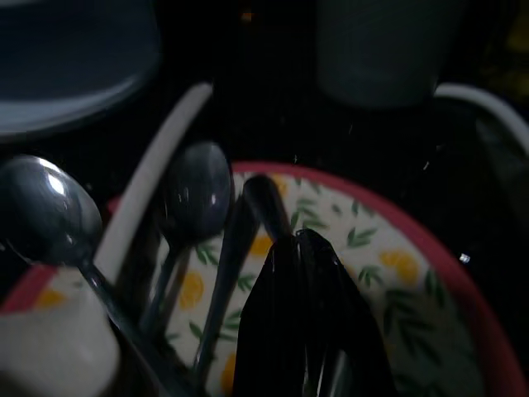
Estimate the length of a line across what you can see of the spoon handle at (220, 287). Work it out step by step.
Real size ≈ 8.2 cm
Opposite edges: (193, 363), (249, 207)
Apparent size = √((249 − 193)² + (363 − 207)²) = 166 px
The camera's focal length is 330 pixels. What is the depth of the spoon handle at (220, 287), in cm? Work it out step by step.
Distance = focal length × real size / apparent size = 330 × 8.2 / 166 = 16.3 cm
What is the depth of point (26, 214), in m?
0.150
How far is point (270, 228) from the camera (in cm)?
16.9
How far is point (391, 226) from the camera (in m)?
0.173
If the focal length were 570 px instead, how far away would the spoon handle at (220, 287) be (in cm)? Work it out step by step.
Distance = focal length × real size / apparent size = 570 × 8.2 / 166 = 28.2 cm
